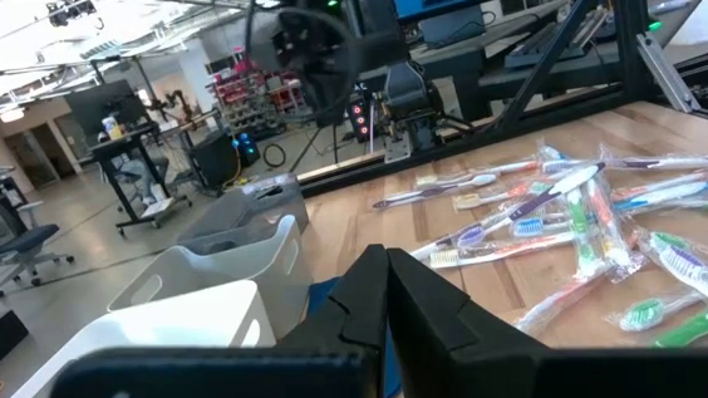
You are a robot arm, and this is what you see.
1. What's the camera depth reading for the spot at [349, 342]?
The depth is 0.059 m.
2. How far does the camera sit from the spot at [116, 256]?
That's 3.147 m.
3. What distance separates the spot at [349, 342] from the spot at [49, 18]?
Close to 5.660 m.
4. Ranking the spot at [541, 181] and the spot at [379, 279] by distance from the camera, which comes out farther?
My answer is the spot at [541, 181].
